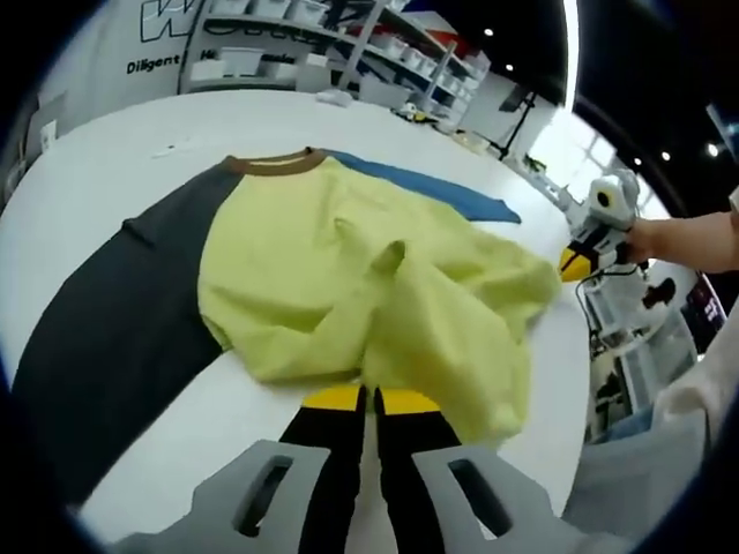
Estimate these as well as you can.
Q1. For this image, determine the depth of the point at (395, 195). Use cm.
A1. 28.8 cm

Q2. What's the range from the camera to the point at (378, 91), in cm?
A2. 118.0 cm

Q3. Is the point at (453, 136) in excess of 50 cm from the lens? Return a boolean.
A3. true

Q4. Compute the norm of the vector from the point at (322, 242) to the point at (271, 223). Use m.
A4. 0.045 m

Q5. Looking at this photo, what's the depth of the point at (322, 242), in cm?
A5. 18.4 cm

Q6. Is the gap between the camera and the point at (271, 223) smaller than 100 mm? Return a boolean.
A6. false

